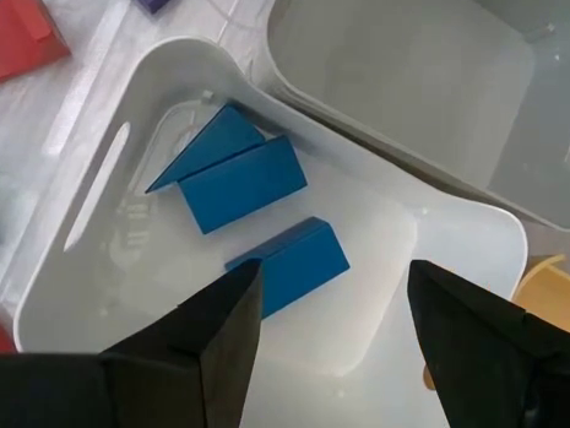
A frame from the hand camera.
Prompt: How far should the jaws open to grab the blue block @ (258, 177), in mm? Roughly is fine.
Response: 29 millimetres

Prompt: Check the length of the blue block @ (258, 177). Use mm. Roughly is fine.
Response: 60 millimetres

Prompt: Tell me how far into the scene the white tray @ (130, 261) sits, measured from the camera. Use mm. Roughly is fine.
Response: 222 millimetres

